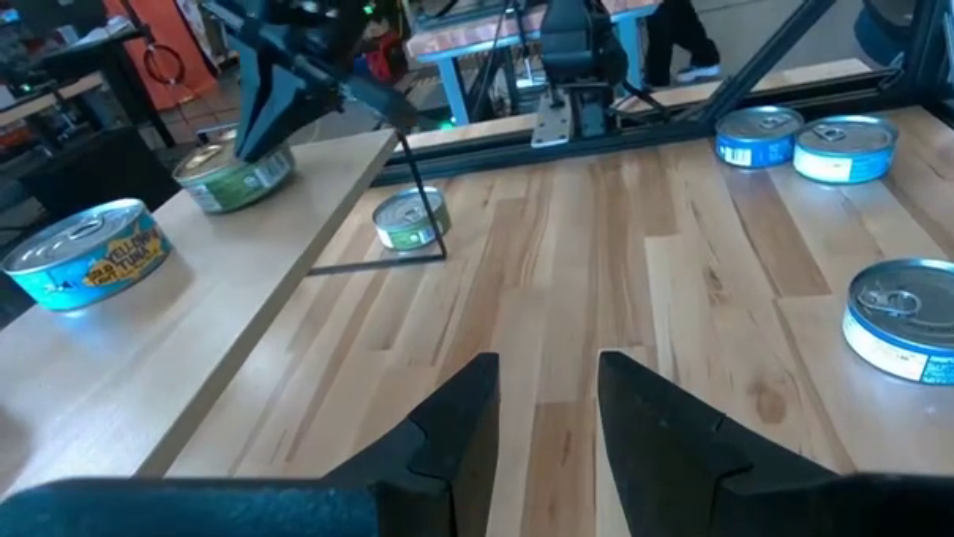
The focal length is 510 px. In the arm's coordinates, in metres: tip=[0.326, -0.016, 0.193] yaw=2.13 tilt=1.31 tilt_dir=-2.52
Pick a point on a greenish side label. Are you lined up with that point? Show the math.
Greenish side label: pixel (239, 176)
Where the gripper would land if it went straight down: below the picture
Gap right in the picture ≈ -0.222 m
Gap up in the picture ≈ 0.276 m
Picture right, in the arm's axes = (cos(yaw), sin(yaw)) = (cos(2.13), sin(2.13)) = (-0.531, 0.848)
Picture up, in the arm's axes = (-sin(yaw), cos(yaw)) = (-0.848, -0.531)
Move = gap right × picture right + gap up × picture up = -0.222 × (-0.531, 0.848) + 0.276 × (-0.848, -0.531) = (-0.116, -0.335) m
Target = tip + move = (0.326, -0.016) + (-0.116, -0.335) = (0.210, -0.351) m
Length of the move = √((-0.116)² + (-0.335)²) = 0.355 m
Lined up (within 0.02 m)? 0.355 ≥ 0.02, so no
